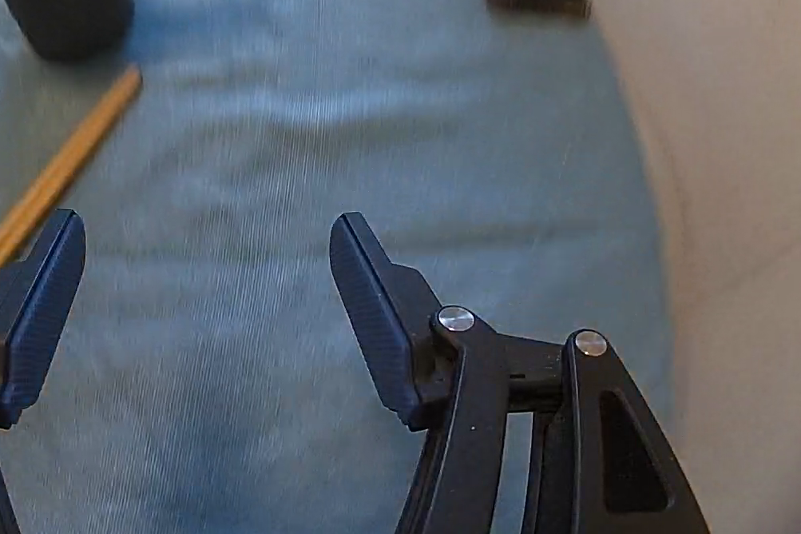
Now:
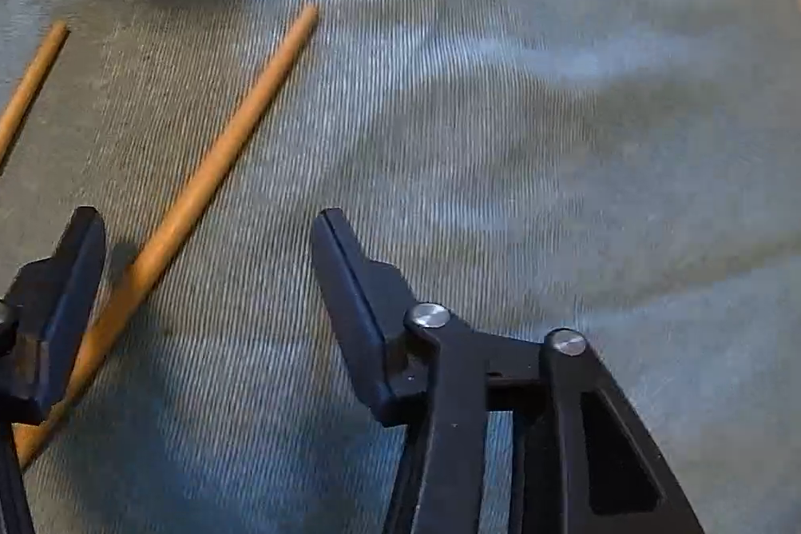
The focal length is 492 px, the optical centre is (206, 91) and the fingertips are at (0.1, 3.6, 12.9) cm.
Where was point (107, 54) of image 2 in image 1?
[37, 106]
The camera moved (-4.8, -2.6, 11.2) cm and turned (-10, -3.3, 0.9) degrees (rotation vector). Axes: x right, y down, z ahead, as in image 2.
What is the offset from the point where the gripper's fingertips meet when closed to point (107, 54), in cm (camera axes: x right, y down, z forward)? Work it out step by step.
In image 1: (37, 106)
Lens distortion: too large to triangulate
Depth by eye ≈ 16.6 cm
Right of the camera = (x - centre x) * depth / focal length = (107 - 206) * 16.6 / 492 = -3.3 cm
Down from the camera = (y - centre y) * depth / focal length = (54 - 91) * 16.6 / 492 = -1.2 cm
From the fingertips = (right, down, depth) - fingertips = (-3.3, -1.2, 16.6) - (0.1, 3.6, 12.9) = (-3.4, -4.8, 3.7) cm
Between the fingers? no
